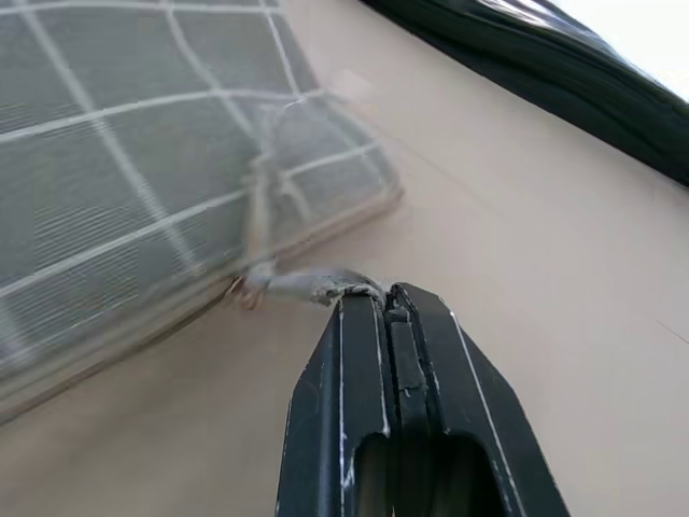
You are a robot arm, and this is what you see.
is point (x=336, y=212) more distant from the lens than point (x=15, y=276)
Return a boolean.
True
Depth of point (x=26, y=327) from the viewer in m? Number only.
0.090
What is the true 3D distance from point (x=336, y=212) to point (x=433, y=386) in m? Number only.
0.081
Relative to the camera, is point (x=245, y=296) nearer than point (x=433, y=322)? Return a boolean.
False
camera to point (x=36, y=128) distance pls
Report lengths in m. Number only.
0.105
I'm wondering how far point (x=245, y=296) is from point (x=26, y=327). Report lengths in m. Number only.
0.048
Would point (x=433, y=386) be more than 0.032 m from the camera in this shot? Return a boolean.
True
